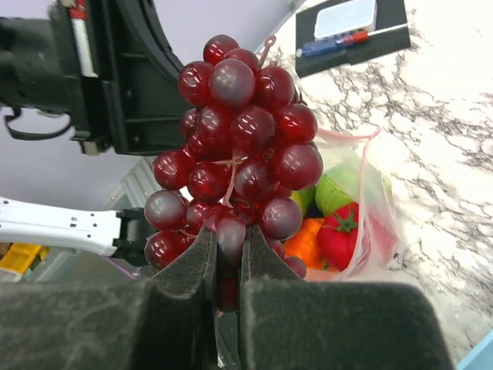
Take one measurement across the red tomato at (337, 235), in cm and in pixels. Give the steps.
Physical span ≈ 6.3 cm
Opposite edges: (335, 266), (339, 209)
Span in the image = √((339 − 335)² + (266 − 209)²) = 57 px
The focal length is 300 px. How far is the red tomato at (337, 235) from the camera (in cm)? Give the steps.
Distance from the camera = focal length × physical span / span in the image = 300 × 6.3 / 57 = 33.2 cm
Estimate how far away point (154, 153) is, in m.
0.20
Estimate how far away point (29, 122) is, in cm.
58.7
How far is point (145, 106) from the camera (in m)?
0.20
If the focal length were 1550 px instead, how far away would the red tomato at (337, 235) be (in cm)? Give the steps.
Distance from the camera = focal length × physical span / span in the image = 1550 × 6.3 / 57 = 171.3 cm
